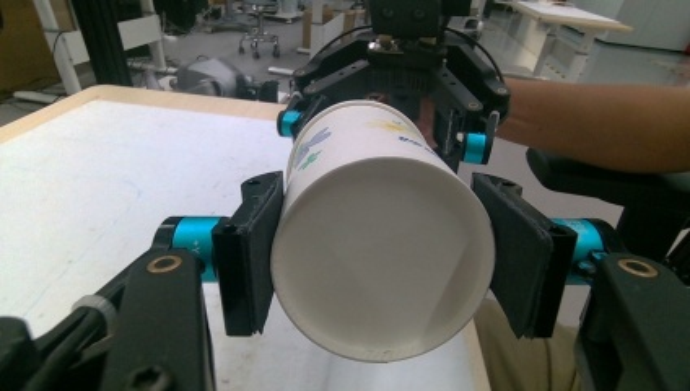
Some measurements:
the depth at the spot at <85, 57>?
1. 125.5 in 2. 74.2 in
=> 2
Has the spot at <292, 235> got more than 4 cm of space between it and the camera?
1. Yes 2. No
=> 1
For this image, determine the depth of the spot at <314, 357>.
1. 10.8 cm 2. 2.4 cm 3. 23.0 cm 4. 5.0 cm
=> 3
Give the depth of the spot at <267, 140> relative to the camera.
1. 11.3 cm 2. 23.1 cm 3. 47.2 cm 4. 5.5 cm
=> 3
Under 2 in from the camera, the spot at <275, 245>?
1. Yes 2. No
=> 2
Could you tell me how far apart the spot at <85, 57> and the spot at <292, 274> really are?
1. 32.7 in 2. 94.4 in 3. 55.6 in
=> 2
